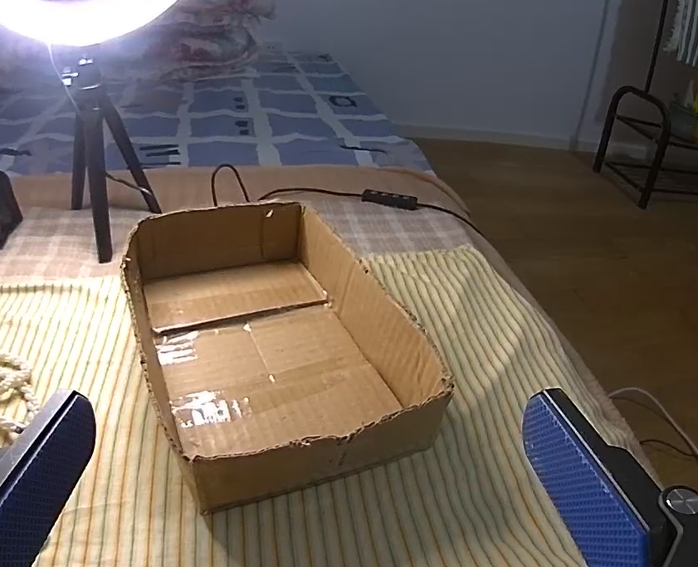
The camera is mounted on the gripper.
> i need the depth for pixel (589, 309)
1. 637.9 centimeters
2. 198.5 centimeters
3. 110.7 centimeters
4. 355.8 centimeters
3
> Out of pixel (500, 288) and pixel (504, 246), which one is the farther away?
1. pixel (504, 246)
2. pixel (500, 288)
1
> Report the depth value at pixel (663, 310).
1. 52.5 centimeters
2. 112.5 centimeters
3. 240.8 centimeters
2
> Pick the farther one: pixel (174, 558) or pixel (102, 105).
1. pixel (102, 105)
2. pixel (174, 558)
1
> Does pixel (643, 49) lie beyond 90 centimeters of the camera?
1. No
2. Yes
2
